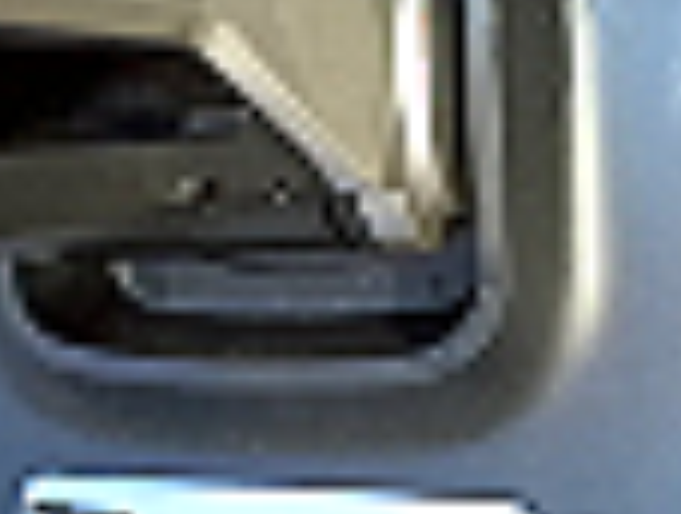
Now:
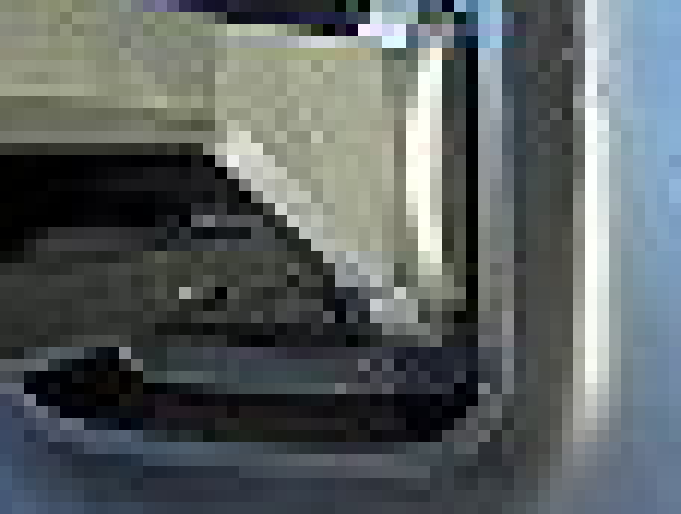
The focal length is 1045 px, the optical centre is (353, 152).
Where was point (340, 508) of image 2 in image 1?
[345, 419]
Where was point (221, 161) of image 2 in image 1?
[207, 54]
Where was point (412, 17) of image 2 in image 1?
out of view
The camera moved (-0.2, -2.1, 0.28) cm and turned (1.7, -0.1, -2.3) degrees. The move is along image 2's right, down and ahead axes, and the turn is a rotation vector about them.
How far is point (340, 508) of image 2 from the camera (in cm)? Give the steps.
Match in image 1: (345, 419)
Lens distortion: small
Corrected for the turn = (345, 419) rotated by (-1.7, 0.1, 2.3) degrees = (335, 452)
Shift in y = 452 - 508 = -56 px
Pixels from centre = 452 - 152 = 300 px
Depth = (focal length * move down - pixels from centre * move ahead) / shift = (1045 * (-2.1) - 300 * 0.28) / (-56) = (-2194.5 - 84) / (-56) = -2278.5 / (-56) = 40.7 cm
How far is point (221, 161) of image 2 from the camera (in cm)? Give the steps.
Match in image 1: (207, 54)
Lens distortion: small
Corrected for the turn = (207, 54) rotated by (-1.7, 0.1, 2.3) degrees = (213, 79)
Shift in y = 79 - 161 = -82 px
Pixels from centre = 79 - 152 = -73 px
Depth = (focal length * move down - pixels from centre * move ahead) / shift = (1045 * (-2.1) - (-73) * 0.28) / (-82) = (-2194.5 - (-20.44)) / (-82) = -2174.06 / (-82) = 26.5 cm
